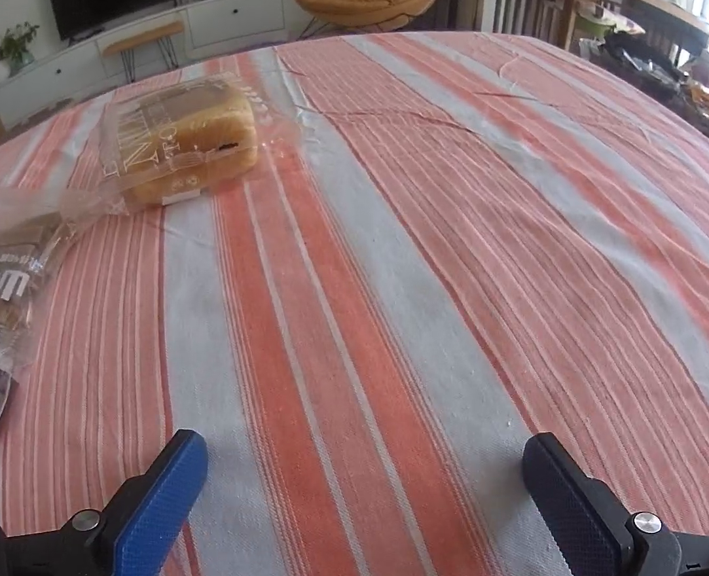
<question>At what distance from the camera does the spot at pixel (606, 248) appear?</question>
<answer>Somewhere near 6.6 inches.</answer>
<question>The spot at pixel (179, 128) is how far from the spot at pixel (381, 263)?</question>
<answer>Around 4.5 inches, point to point.</answer>
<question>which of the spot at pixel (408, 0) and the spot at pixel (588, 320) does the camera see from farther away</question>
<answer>My answer is the spot at pixel (408, 0).</answer>
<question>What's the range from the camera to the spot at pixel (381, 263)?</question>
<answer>Approximately 6.4 inches.</answer>
